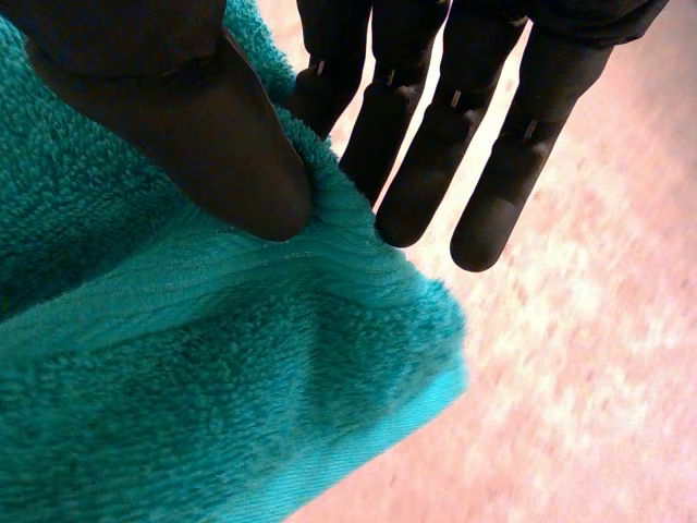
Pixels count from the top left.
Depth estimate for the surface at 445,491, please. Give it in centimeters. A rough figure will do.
That's 57 cm.
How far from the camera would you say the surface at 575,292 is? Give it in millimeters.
The surface at 575,292 sits about 714 mm away.
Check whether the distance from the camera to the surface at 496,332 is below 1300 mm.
Yes
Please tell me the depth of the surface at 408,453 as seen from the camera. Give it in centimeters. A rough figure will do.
The surface at 408,453 sits about 57 cm away.
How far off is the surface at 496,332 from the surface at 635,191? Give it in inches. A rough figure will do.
It comes to 17 in.
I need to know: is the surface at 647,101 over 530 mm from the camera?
Yes
